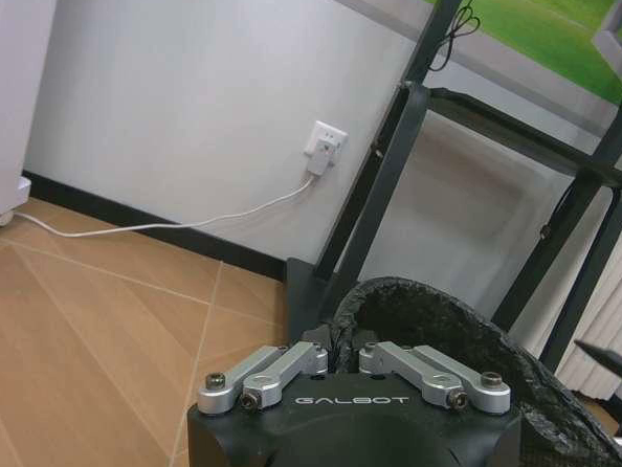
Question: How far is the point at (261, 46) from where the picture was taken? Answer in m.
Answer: Estimated at 0.955 meters.

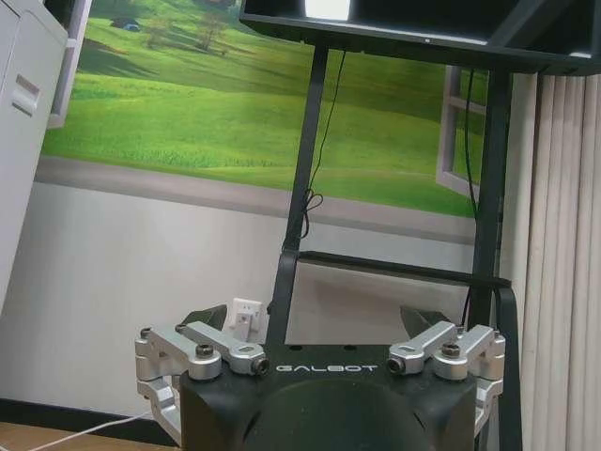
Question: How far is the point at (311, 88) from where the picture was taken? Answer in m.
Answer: Estimated at 1.028 meters.

